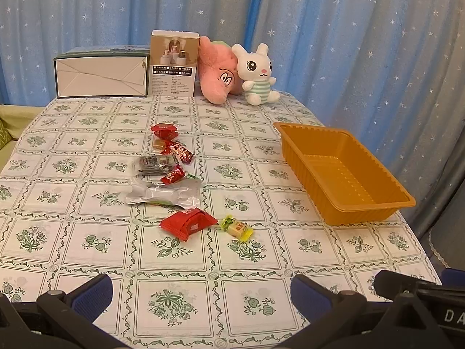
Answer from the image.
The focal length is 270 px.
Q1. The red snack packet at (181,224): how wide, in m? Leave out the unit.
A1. 0.034

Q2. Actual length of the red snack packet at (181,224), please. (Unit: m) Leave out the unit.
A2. 0.058

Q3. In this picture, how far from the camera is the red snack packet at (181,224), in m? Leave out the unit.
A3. 0.362

